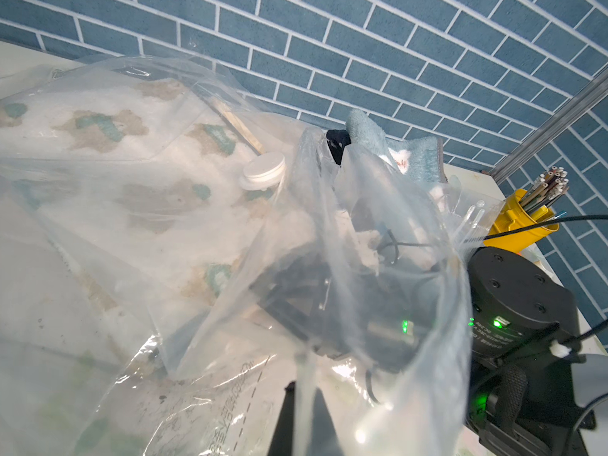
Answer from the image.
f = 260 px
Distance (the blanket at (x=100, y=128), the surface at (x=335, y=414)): 0.358 m
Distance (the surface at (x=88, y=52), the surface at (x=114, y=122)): 0.267 m
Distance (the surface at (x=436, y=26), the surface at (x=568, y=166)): 0.482 m
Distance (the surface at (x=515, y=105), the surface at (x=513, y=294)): 0.650 m
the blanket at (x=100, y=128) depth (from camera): 0.299 m
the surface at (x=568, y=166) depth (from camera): 0.646 m
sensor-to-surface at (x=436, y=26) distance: 0.486 m
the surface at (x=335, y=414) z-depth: 0.137 m
